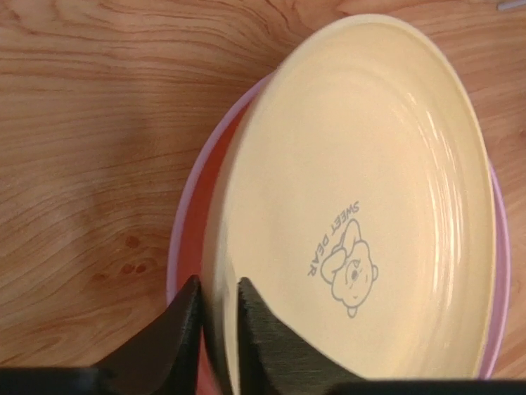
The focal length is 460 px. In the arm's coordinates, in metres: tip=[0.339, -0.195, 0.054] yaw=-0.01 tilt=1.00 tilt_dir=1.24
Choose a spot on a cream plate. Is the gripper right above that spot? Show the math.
Cream plate: at (357, 207)
Where the gripper would land: (171, 282)
Gap right in the image ≈ 0.075 m
Gap up in the image ≈ 0.032 m
Image right, in the arm's axes = (cos(yaw), sin(yaw)) = (cos(-0.01), sin(-0.01)) = (1.000, -0.010)
Image up, in the arm's axes = (-sin(yaw), cos(yaw)) = (0.010, 1.000)
Move = gap right · image right + gap up · image up = 0.075 · (1.000, -0.010) + 0.032 · (0.010, 1.000) = (0.075, 0.031) m
Target = tip + move = (0.339, -0.195) + (0.075, 0.031) = (0.414, -0.164) m
Length of the move = √(0.075² + 0.031²) = 0.081 m
Lined up (within 0.02 m)? 0.081 ≥ 0.02, so no
